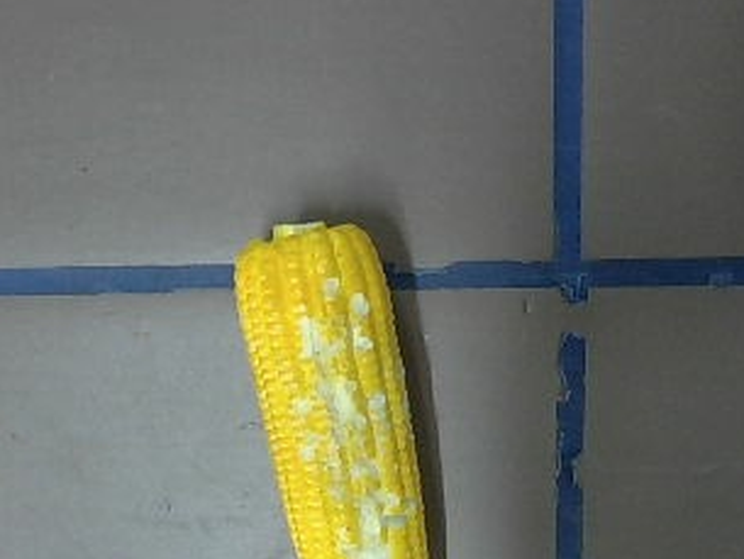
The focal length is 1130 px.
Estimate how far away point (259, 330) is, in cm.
37.1
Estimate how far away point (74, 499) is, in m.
0.430
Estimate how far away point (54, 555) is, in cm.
43.5
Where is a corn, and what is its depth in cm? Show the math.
Pixel: (313, 294)
Edges: (279, 488), (416, 461)
Apparent size = √((416 - 279)² + (488 - 461)²) = 140 px
Physical size ≈ 4.7 cm
Distance = focal length · physical size / apparent size = 1130 · 4.7 / 140 = 37.9 cm
